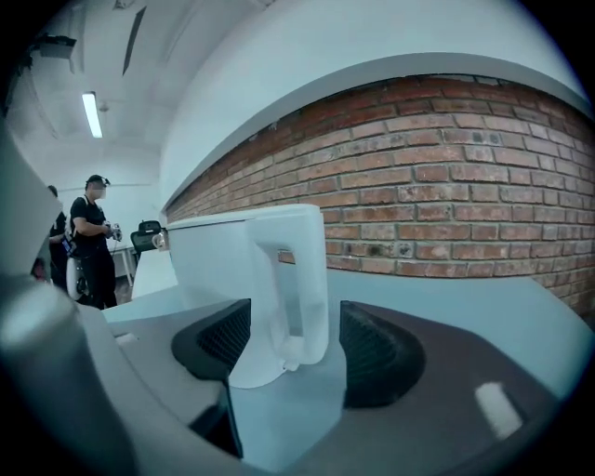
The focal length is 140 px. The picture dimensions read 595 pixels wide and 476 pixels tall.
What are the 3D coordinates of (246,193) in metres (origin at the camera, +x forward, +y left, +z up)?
(0.770, 0.286, 0.229)

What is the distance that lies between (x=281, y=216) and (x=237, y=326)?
0.280 feet

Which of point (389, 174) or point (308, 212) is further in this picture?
point (389, 174)

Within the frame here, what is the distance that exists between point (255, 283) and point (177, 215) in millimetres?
2579

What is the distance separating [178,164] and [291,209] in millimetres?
1896

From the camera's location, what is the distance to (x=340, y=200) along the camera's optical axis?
1.604 ft

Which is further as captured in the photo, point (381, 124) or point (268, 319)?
point (381, 124)

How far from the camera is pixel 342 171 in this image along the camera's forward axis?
46.8cm

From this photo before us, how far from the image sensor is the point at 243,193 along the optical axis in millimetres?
789

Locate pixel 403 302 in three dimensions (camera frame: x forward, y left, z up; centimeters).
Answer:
(28.0, -26.6, -17.3)

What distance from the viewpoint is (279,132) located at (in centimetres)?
59.0

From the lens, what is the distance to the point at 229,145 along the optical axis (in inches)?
27.51

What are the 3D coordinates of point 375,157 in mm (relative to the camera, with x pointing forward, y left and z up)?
(398, -261, 252)

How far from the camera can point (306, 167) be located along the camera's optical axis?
546mm

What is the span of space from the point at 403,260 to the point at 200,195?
1565mm

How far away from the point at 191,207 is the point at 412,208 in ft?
6.062

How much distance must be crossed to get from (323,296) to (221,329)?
0.286 ft

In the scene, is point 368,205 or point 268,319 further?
point 368,205

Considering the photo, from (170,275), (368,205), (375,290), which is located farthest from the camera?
(170,275)

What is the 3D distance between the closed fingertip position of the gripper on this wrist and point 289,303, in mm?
278

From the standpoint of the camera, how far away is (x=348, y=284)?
1.357 ft

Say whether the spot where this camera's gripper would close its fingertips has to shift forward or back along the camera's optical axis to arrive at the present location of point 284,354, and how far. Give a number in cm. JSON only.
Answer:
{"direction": "forward", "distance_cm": 3.3}

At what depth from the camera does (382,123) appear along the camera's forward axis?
35.6 centimetres

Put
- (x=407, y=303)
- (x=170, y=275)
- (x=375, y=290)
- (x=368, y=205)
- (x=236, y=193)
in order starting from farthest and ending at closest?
1. (x=236, y=193)
2. (x=170, y=275)
3. (x=368, y=205)
4. (x=375, y=290)
5. (x=407, y=303)

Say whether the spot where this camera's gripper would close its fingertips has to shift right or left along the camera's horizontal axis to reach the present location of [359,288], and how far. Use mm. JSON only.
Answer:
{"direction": "right", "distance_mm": 191}

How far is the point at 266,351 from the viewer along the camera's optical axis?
138 millimetres

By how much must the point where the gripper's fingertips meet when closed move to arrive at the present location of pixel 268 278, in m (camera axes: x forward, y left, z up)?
(0.025, 0.021, 0.009)
